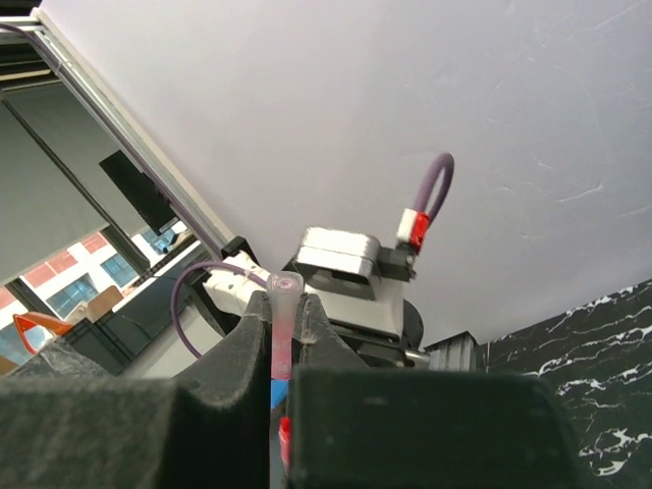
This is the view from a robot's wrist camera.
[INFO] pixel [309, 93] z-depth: 70 cm
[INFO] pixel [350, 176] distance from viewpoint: 73 cm
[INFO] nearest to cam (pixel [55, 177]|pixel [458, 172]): Pixel [458, 172]
